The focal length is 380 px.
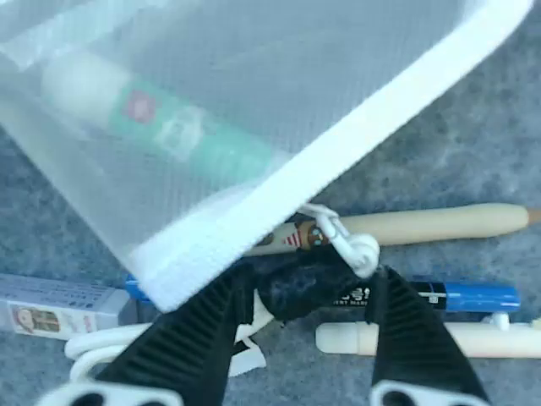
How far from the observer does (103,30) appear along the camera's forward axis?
0.13m

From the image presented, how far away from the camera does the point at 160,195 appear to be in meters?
0.14

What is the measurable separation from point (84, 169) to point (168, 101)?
0.142ft

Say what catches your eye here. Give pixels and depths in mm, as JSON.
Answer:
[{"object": "cream pen", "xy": [423, 223], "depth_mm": 126}, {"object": "blue pen", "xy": [473, 298], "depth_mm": 135}, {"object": "green-and-white tube", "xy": [170, 127], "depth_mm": 133}]

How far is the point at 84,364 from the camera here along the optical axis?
144 millimetres

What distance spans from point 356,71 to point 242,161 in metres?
0.05

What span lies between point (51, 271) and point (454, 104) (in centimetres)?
16.9

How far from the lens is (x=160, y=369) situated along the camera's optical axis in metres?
0.08

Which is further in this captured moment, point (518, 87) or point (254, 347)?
point (254, 347)

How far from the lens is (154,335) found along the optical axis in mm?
92

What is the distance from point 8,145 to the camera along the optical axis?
146mm

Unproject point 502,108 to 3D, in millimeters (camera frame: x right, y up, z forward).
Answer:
(68, 29, 117)

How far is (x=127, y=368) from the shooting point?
0.272 ft

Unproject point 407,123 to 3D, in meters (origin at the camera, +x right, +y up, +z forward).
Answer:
(0.040, 0.026, 0.122)

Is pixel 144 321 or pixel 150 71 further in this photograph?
pixel 144 321

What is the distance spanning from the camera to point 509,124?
0.12m

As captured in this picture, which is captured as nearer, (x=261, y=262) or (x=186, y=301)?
(x=186, y=301)

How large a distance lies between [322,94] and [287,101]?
0.01 m
